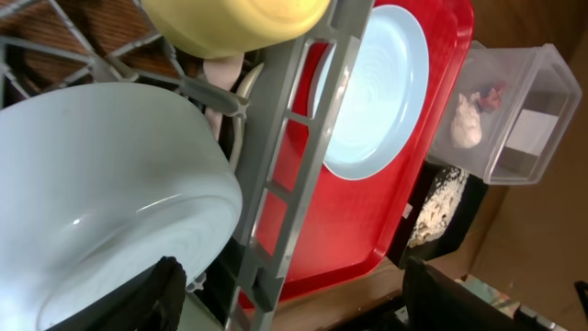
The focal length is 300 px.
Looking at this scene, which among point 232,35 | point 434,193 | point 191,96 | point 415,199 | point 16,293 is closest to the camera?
point 16,293

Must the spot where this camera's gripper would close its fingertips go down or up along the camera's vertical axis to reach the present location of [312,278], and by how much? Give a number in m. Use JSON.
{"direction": "down", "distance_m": 0.117}

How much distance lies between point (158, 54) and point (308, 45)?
96mm

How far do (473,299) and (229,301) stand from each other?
21.5 cm

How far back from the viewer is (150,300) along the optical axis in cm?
7.5

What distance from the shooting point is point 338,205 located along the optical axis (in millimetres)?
380

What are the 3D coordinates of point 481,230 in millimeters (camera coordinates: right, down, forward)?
(534, 182, 840)

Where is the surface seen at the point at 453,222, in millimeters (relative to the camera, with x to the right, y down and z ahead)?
(352, 125, 656)

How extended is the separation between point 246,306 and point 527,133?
2.119 feet

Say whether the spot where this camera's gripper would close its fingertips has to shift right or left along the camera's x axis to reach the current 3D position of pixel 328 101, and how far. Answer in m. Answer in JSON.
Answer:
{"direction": "right", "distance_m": 0.021}

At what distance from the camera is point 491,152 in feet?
1.254

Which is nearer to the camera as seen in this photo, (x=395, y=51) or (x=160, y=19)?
(x=160, y=19)

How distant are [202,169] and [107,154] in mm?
35

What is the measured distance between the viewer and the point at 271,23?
0.380 feet

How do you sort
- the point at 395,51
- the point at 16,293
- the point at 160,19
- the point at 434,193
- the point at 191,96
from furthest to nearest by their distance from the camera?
1. the point at 434,193
2. the point at 395,51
3. the point at 191,96
4. the point at 160,19
5. the point at 16,293

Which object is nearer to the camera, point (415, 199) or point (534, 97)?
point (415, 199)

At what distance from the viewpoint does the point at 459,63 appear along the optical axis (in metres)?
0.408

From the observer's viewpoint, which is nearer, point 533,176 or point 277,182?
point 277,182

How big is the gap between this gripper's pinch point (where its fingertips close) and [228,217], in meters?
0.052

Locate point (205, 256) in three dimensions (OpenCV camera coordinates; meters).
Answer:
(-0.043, 0.044, 0.145)

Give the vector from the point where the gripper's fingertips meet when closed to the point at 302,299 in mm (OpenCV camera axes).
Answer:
(13, 150, 317)

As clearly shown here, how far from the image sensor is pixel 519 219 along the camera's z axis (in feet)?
2.743

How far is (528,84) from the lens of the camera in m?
0.356

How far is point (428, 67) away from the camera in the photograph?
0.392 m

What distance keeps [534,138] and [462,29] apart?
1.125 feet

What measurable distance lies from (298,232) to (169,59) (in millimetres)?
138

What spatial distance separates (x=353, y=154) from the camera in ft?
1.163
